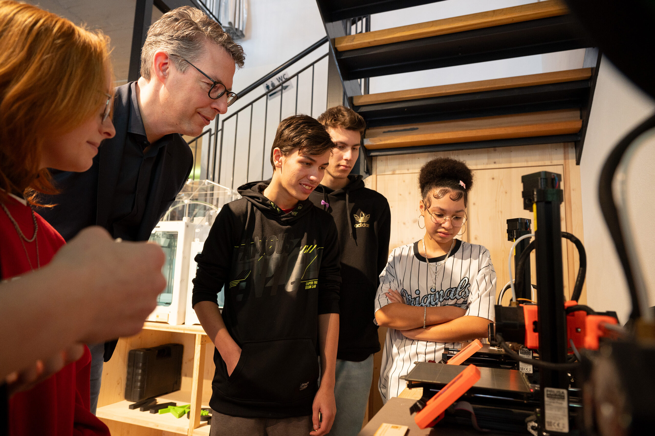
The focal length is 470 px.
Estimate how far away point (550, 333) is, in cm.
51.4
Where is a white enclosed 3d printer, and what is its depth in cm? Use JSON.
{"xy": [186, 246], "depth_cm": 179.9}
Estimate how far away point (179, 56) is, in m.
0.989
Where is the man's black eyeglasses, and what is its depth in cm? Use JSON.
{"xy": [215, 86], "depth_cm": 99.7}
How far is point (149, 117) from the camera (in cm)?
97.6
